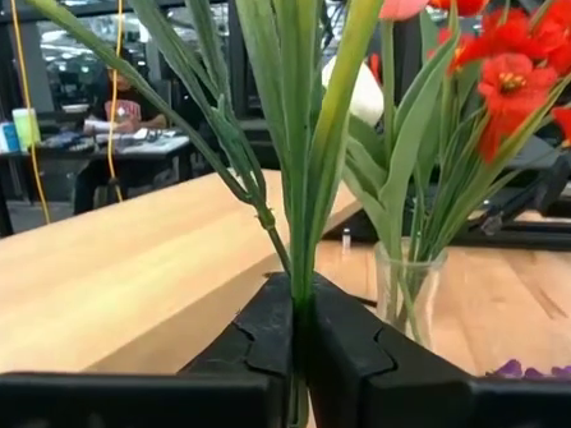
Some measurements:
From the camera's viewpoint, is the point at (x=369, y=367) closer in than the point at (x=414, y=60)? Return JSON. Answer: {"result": true}
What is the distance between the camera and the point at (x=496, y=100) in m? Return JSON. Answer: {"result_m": 0.205}
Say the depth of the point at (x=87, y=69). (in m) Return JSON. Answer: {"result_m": 3.339}
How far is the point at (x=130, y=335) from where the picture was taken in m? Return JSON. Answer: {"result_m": 0.186}
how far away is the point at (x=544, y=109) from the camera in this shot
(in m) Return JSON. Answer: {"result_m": 0.204}
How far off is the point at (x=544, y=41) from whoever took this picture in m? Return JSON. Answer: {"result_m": 0.198}
